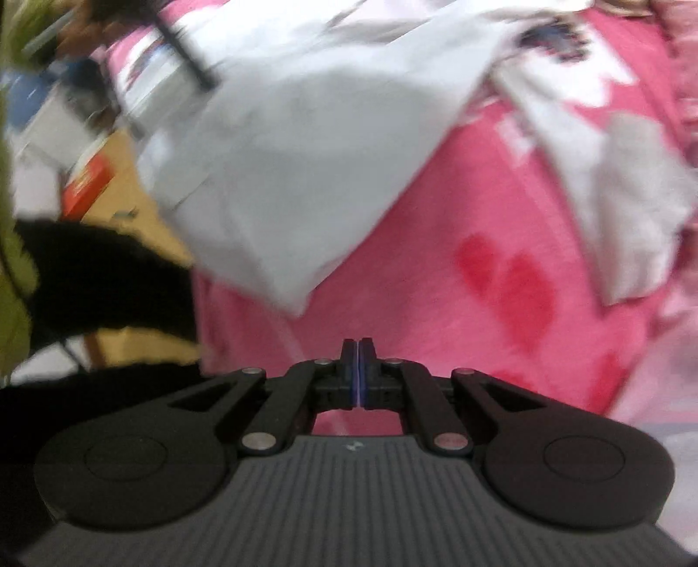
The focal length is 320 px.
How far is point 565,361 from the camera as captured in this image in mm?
172

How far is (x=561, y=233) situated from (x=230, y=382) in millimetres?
227

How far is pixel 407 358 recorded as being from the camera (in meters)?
0.194

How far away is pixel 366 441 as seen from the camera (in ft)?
0.199

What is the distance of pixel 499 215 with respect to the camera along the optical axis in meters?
0.209

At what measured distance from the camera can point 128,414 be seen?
60 mm

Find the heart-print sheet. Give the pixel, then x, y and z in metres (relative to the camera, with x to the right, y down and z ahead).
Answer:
(502, 271), at (0.096, -0.018, 0.197)

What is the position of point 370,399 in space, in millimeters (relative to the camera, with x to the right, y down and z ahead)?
(4, 31, 95)

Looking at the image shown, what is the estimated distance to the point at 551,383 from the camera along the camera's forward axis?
0.170 metres

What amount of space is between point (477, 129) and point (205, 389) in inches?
10.63

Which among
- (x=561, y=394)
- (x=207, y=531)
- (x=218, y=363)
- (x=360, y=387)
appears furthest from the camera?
(x=218, y=363)

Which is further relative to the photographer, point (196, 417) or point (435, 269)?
point (435, 269)

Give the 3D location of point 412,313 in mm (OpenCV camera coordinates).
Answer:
(35, 9, 201)

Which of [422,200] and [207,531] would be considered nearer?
[207,531]

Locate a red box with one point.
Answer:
[87, 183]

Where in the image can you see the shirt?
(306, 153)

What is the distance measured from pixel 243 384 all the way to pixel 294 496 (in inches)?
1.80

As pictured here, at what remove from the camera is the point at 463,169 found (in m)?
0.224

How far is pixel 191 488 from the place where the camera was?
44 millimetres
